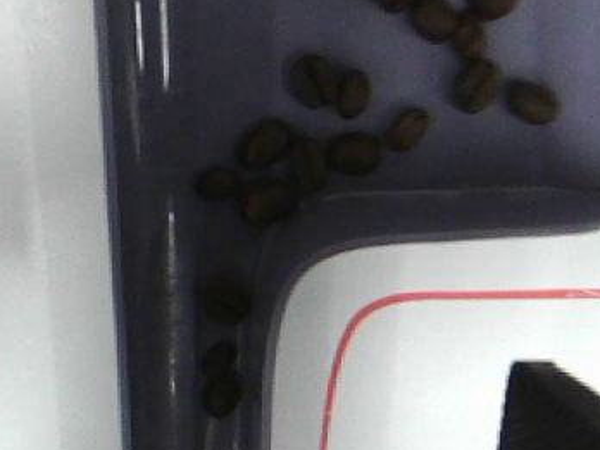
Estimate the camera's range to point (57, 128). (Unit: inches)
around 6.0 in
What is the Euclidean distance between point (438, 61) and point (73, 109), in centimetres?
around 6.9 cm
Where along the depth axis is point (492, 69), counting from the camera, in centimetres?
around 16.4 cm
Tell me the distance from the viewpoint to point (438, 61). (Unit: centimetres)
around 16.3 cm
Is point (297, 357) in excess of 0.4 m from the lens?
no
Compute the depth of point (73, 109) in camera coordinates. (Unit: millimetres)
around 152 mm
